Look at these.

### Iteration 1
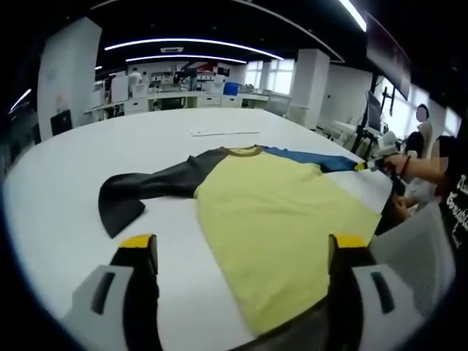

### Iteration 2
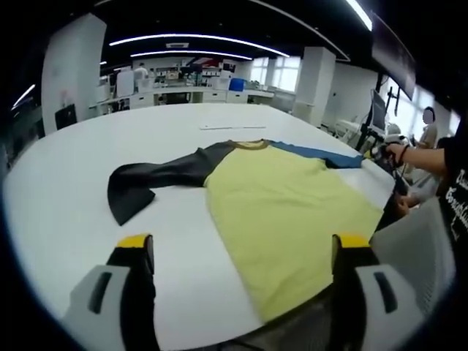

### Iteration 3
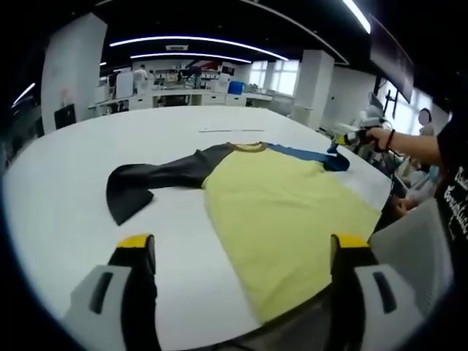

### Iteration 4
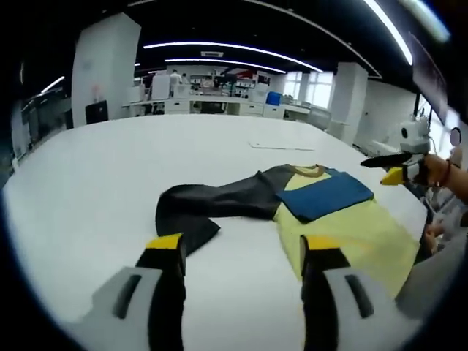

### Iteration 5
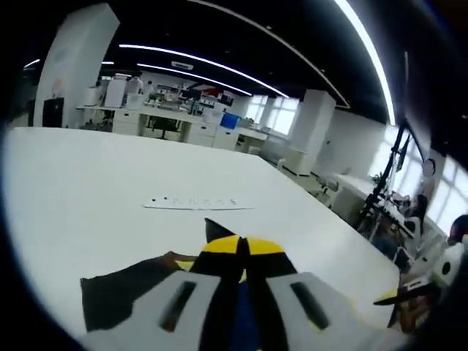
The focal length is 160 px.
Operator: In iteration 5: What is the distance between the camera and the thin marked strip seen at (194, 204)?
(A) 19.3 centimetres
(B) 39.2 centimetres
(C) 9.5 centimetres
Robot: B
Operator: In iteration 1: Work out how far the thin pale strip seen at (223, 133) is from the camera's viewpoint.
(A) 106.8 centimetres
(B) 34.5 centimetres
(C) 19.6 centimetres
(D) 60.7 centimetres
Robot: D
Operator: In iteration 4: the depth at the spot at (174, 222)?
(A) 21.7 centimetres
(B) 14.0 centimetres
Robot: A
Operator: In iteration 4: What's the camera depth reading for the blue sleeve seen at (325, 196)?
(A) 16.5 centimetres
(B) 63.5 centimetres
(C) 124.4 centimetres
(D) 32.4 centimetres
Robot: D
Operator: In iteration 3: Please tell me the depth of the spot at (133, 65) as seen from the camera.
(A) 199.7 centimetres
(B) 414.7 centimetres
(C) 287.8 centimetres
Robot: B
